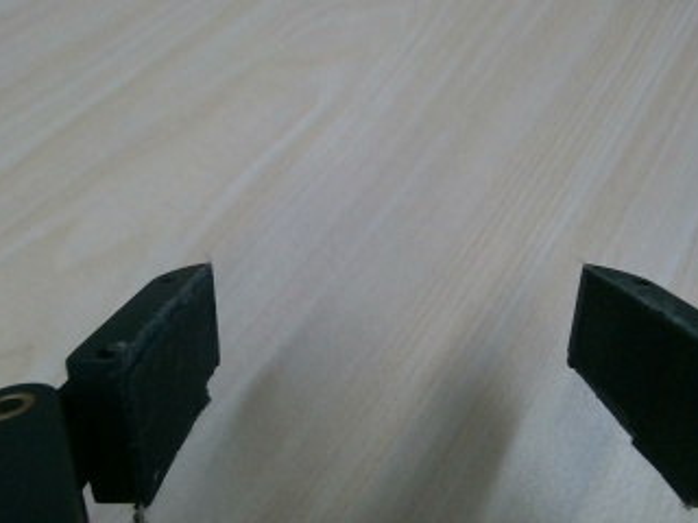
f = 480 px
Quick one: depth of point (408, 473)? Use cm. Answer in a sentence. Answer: Relative to the camera, point (408, 473) sits at a depth of 11.2 centimeters.
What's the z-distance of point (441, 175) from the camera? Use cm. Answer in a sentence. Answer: Looking through the camera, point (441, 175) is about 15.1 centimeters away.
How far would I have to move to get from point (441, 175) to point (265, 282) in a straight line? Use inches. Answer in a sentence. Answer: Point (265, 282) lies at a distance from point (441, 175) of about 2.6 inches.
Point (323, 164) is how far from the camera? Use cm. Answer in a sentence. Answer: The distance between the lens and point (323, 164) is 15.2 centimeters.
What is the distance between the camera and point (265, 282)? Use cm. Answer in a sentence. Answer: Seen from the camera, point (265, 282) lies at a depth of 13.4 centimeters.
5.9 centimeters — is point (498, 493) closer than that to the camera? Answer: no
